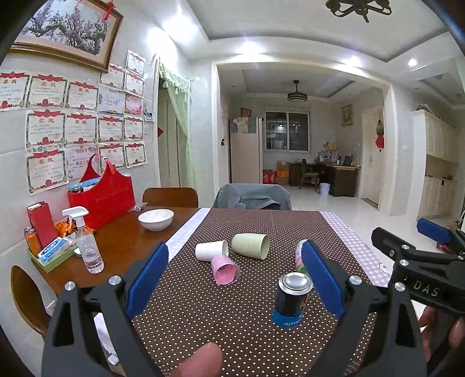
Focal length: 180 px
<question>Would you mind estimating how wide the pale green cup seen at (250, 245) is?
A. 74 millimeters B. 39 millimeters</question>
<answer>A</answer>
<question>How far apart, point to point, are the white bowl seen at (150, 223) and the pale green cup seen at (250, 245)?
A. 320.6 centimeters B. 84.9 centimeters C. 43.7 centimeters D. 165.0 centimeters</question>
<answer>C</answer>
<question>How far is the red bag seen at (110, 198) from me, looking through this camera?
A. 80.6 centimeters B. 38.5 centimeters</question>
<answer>A</answer>
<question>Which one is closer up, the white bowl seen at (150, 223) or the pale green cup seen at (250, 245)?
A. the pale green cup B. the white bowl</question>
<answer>A</answer>
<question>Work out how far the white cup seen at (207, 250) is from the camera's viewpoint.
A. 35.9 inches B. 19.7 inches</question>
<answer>B</answer>
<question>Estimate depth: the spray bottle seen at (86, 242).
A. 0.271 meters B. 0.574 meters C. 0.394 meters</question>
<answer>C</answer>
